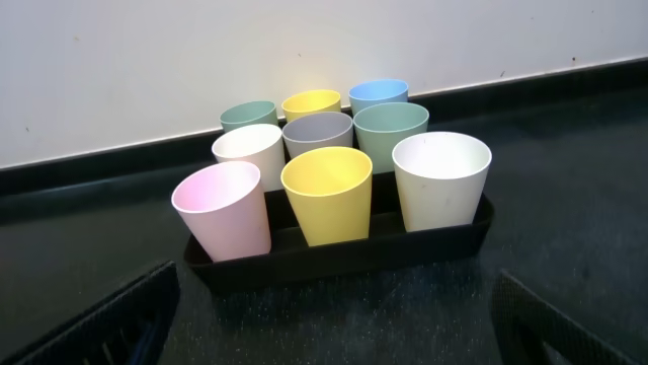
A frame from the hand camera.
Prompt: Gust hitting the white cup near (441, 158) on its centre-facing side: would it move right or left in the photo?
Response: right

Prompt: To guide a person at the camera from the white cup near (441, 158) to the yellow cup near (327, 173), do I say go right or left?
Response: left

